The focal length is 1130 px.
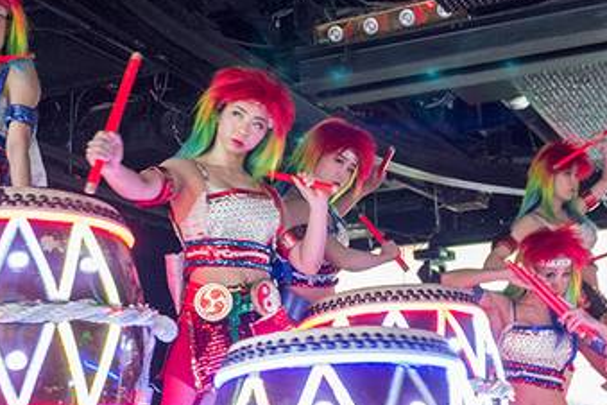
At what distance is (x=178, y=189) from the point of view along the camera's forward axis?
3269mm

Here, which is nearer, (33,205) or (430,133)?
(33,205)

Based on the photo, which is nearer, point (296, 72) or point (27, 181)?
point (27, 181)

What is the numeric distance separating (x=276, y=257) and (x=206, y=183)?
31 cm

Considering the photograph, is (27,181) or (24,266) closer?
(24,266)

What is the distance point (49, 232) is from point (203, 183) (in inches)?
34.2

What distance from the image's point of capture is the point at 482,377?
3.29 metres

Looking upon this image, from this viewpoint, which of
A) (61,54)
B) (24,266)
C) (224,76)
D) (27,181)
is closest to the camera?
(24,266)

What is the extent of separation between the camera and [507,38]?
4.87m

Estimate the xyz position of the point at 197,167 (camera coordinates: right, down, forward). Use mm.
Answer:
(-307, -101, 3343)

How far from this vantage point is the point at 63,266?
8.08 ft

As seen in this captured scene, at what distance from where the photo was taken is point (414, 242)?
30.6 ft

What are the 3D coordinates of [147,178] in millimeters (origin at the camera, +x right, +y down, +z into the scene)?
(-427, -65, 3154)

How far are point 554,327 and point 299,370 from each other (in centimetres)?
255

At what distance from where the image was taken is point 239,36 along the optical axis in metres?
5.94

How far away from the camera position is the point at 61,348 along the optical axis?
241 cm

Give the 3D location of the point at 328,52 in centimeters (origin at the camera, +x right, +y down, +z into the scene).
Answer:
(12, -71, 540)

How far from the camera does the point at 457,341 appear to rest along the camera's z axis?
3306mm

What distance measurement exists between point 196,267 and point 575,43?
92.2 inches

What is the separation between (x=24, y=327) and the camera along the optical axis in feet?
7.83

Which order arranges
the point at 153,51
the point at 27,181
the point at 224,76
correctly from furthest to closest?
1. the point at 153,51
2. the point at 224,76
3. the point at 27,181

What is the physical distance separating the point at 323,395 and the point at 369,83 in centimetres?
351

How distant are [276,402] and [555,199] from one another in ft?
10.3
